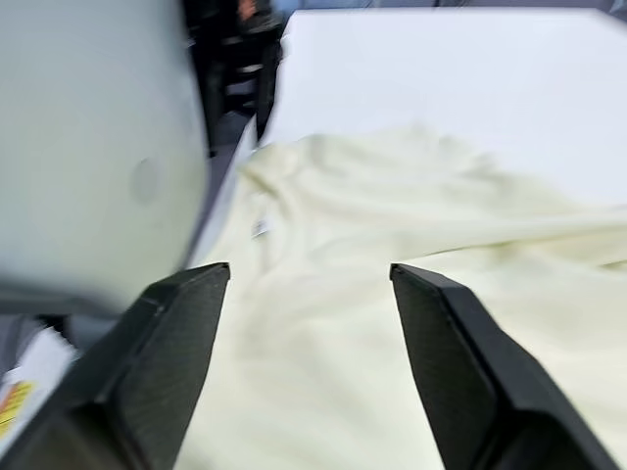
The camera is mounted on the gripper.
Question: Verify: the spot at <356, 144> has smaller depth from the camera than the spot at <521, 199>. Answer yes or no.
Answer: No.

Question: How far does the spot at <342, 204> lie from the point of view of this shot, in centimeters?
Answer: 28.3 centimetres.

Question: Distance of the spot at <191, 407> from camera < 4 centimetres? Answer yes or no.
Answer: No.

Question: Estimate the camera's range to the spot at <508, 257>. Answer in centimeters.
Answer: 23.9 centimetres.

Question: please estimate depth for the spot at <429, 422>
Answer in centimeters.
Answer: 7.6 centimetres.

